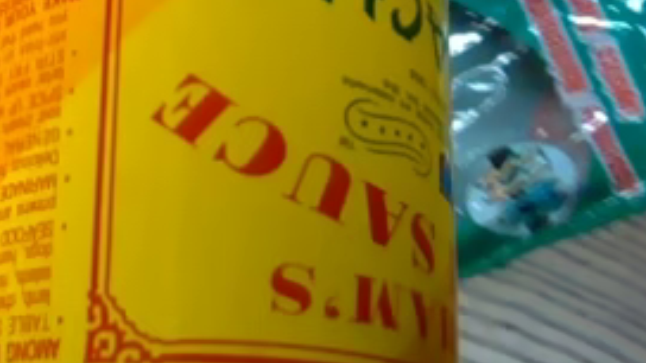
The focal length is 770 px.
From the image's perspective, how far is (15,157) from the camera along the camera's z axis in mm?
66

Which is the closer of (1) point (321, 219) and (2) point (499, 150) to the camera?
(1) point (321, 219)

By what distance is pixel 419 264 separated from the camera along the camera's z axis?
7.4cm

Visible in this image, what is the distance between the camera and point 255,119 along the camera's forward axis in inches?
2.57

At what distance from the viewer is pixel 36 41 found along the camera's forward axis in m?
0.067

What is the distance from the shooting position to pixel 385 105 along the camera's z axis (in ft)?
0.241

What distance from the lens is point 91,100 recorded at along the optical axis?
0.210 ft

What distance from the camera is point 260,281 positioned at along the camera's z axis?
6.3 cm

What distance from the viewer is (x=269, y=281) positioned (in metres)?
0.063

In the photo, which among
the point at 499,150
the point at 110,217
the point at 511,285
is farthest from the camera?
the point at 511,285

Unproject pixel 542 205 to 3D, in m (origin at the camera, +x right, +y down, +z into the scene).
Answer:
(0.062, 0.006, 0.238)

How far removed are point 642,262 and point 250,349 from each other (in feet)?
0.755

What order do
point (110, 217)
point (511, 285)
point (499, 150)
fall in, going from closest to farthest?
point (110, 217) → point (499, 150) → point (511, 285)

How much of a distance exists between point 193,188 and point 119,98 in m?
0.010

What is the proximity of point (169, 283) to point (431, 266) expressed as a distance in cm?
2.7

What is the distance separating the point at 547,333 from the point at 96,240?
0.240 metres

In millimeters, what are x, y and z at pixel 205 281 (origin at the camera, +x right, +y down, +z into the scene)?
(-10, 8, 62)

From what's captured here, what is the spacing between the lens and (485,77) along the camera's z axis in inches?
8.51

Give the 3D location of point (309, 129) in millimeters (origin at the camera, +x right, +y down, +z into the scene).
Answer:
(-1, -5, 67)

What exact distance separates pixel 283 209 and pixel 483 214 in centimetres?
18.1

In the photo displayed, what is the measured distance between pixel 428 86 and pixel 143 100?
0.031 m

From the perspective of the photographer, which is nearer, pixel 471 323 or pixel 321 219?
pixel 321 219
